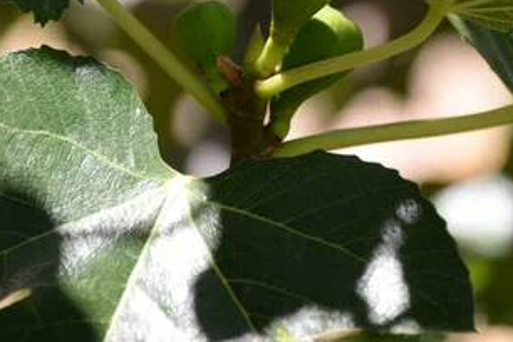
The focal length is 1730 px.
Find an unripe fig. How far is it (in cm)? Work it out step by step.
Position in the image: (309, 52)
Edge pixels: (270, 131), (342, 14)
Span in pixels = √((342 − 270)² + (131 − 14)²) = 137 px
True span ≈ 4.0 cm
Distance = focal length × true span / span in pixels = 1730 × 4.0 / 137 = 50.5 cm
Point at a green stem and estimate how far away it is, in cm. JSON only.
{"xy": [411, 129], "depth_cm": 51.0}
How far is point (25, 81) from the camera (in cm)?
47.1
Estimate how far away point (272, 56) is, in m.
0.50
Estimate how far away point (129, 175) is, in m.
0.47
